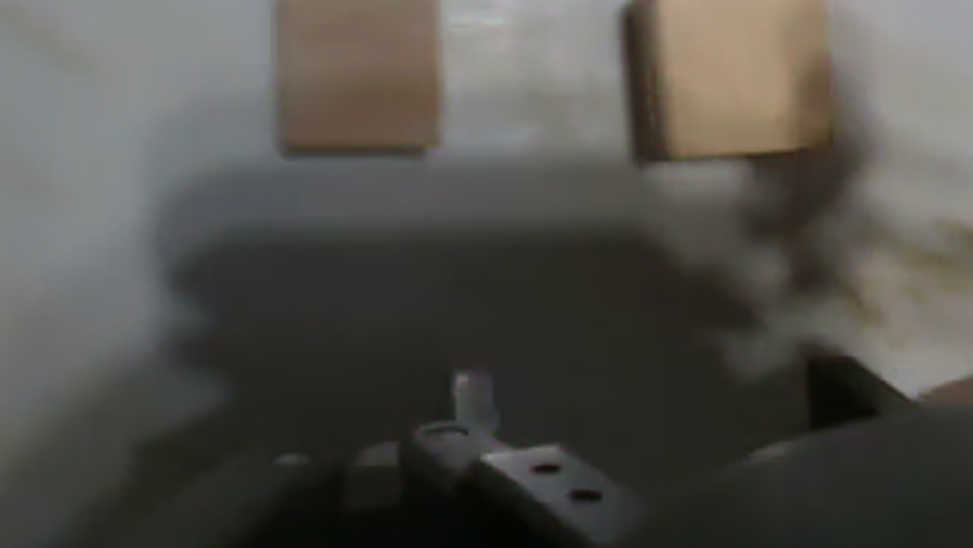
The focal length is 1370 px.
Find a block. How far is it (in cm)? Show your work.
Pixel: (357, 50)
Opposite edges: (278, 68), (439, 68)
Size in the image = 439 − 278 = 161 px
Actual size ≈ 2.8 cm
Depth = focal length × actual size ÷ size in the image = 1370 × 2.8 ÷ 161 = 23.8 cm
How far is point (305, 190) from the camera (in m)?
0.271
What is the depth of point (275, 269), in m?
0.271
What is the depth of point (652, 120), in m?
0.251
